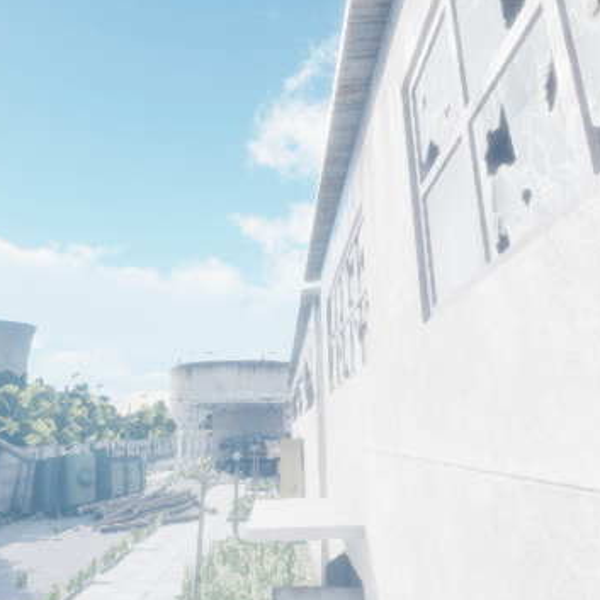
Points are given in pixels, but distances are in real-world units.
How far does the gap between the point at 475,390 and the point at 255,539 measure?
196 inches

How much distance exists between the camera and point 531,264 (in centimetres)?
232

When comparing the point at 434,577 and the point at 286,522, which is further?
the point at 286,522

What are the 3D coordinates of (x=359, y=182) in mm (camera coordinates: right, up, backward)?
(805, 1596, -7113)

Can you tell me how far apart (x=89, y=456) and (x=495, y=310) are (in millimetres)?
35116

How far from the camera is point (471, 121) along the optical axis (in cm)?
317

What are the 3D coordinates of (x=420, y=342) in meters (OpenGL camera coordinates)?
(0.93, -0.30, -4.22)

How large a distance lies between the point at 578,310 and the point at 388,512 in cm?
423

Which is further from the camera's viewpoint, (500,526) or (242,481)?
(242,481)

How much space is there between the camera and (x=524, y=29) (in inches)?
94.3

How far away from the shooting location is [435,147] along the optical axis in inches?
308

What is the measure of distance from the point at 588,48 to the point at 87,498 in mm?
34303

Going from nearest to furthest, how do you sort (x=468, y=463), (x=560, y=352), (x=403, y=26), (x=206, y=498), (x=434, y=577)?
(x=560, y=352) → (x=468, y=463) → (x=434, y=577) → (x=403, y=26) → (x=206, y=498)

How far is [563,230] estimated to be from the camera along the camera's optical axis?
2.04m

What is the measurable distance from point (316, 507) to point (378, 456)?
329 centimetres

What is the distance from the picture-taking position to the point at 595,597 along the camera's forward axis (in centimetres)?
199

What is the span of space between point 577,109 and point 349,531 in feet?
20.8

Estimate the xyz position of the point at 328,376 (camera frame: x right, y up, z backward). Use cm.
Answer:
(65, -158, -1201)

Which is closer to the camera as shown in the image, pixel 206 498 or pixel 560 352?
pixel 560 352

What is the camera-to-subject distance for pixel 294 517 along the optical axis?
801 centimetres

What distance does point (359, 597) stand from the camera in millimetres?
7442

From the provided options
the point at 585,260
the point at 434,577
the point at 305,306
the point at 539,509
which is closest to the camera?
the point at 585,260

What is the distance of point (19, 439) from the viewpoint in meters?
38.0
